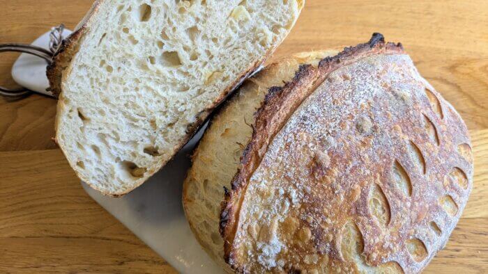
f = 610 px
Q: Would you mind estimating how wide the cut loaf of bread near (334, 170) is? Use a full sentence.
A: The width across the cut loaf of bread near (334, 170) works out to 7.5 inches.
